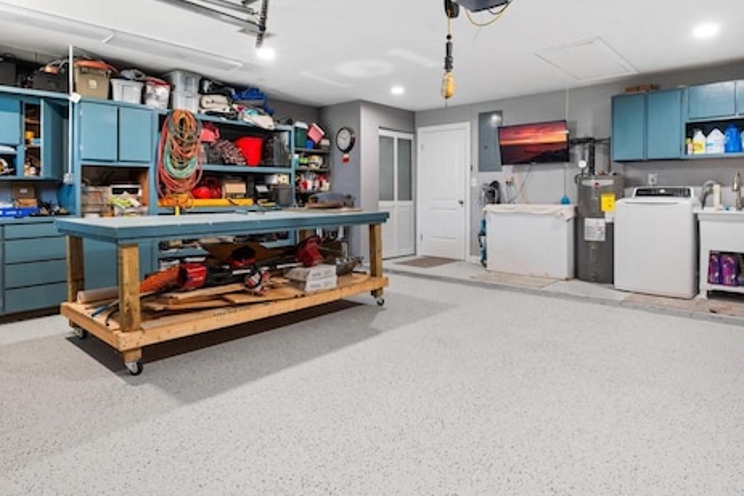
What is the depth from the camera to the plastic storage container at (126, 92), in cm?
475.0
